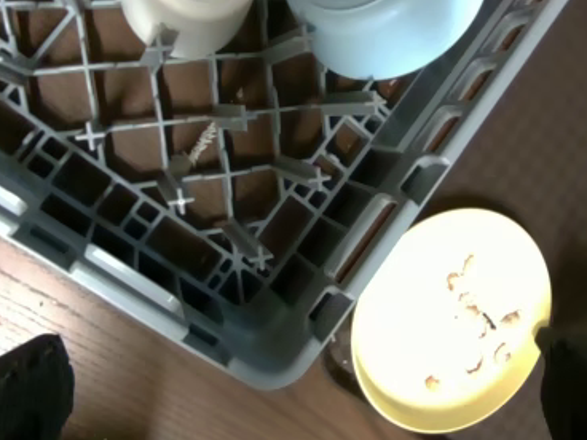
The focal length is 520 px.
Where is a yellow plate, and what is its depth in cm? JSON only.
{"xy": [413, 341], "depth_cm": 42.0}
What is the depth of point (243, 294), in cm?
35.8
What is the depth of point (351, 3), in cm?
26.4
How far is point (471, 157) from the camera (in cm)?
42.0
